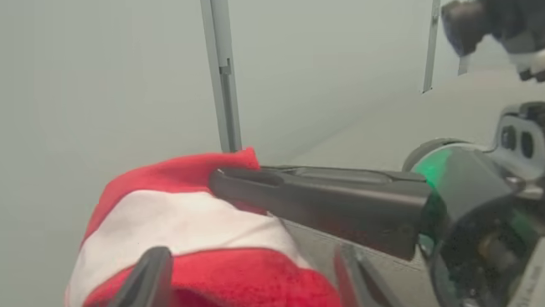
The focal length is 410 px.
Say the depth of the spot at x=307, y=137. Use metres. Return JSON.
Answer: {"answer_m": 1.191}
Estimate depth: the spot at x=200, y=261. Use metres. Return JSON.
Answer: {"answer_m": 0.116}
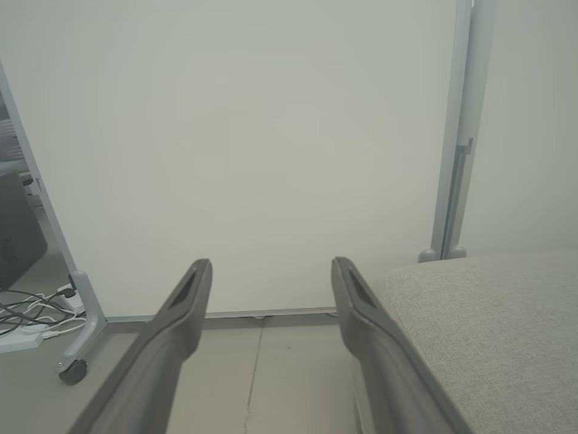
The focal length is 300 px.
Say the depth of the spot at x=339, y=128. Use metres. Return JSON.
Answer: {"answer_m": 0.670}
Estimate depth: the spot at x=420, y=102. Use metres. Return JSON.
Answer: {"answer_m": 0.656}
